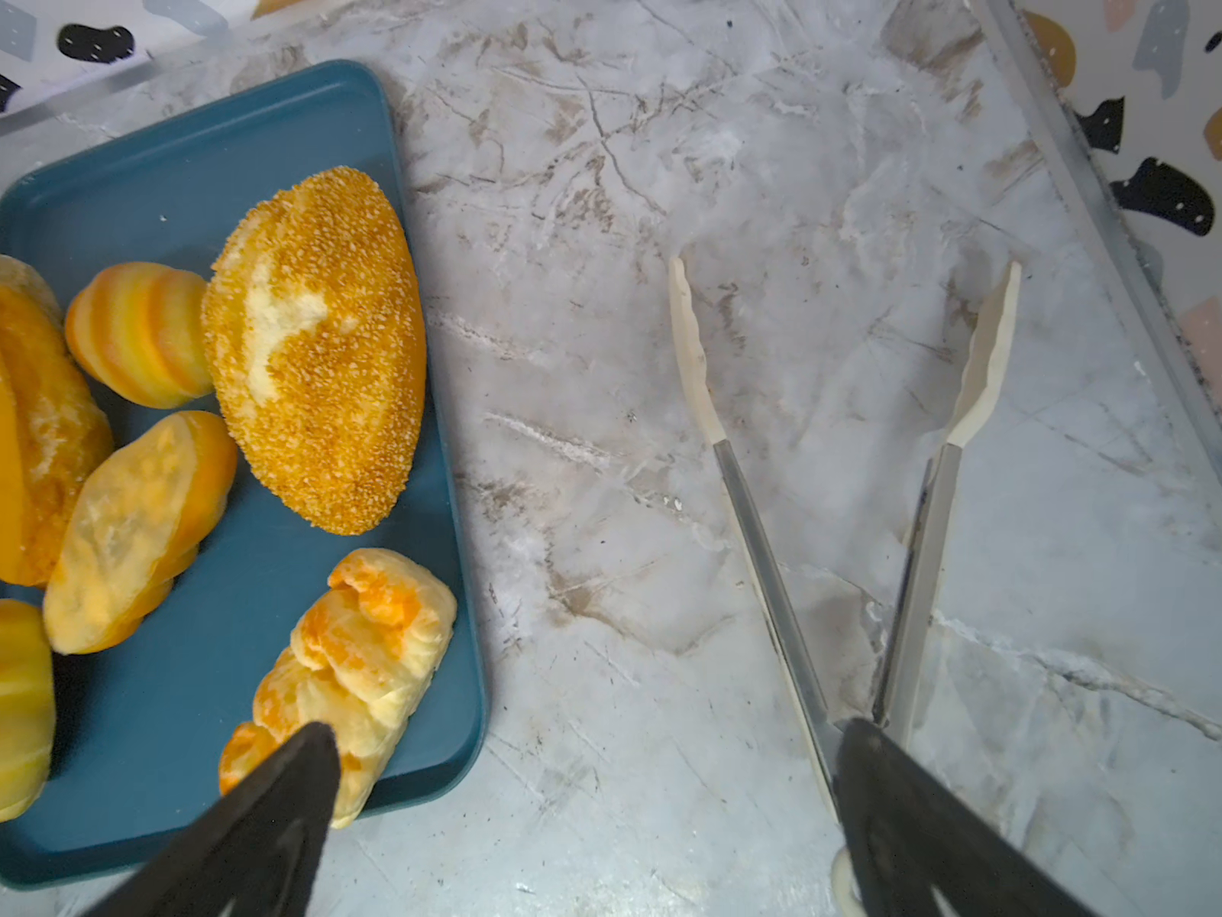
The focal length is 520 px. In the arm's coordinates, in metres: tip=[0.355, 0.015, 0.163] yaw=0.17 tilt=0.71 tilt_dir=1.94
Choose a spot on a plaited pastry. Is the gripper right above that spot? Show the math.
Plaited pastry: at (356, 659)
Where the gripper would land: (633, 647)
Offset right in the image ~ -0.103 m
Offset up in the image ~ 0.001 m
Image right, in the arm's axes = (cos(yaw), sin(yaw)) = (cos(0.17), sin(0.17)) = (0.986, 0.169)
Image up, in the arm's axes = (-sin(yaw), cos(yaw)) = (-0.169, 0.986)
Move = offset right * image right + offset up * image up = -0.103 * (0.986, 0.169) + 0.001 * (-0.169, 0.986) = (-0.102, -0.016) m
New position = tip + move = (0.355, 0.015) + (-0.102, -0.016) = (0.253, -0.001) m
Distance to move = sqrt((-0.102)**2 + (-0.016)**2) = 0.103 m
Lined up (within 0.02 m)? 0.103 >= 0.02, so no
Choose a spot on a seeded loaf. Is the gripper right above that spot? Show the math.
Seeded loaf: at (318, 350)
Where the gripper would land: (633, 647)
Offset right in the image ~ -0.125 m
Offset up in the image ~ 0.117 m
Image right, in the arm's axes = (cos(yaw), sin(yaw)) = (cos(0.17), sin(0.17)) = (0.986, 0.169)
Image up, in the arm's axes = (-sin(yaw), cos(yaw)) = (-0.169, 0.986)
Move = offset right * image right + offset up * image up = -0.125 * (0.986, 0.169) + 0.117 * (-0.169, 0.986) = (-0.143, 0.094) m
New position = tip + move = (0.355, 0.015) + (-0.143, 0.094) = (0.212, 0.109) m
Distance to move = sqrt((-0.143)**2 + 0.094**2) = 0.171 m
Lined up (within 0.02 m)? 0.171 >= 0.02, so no
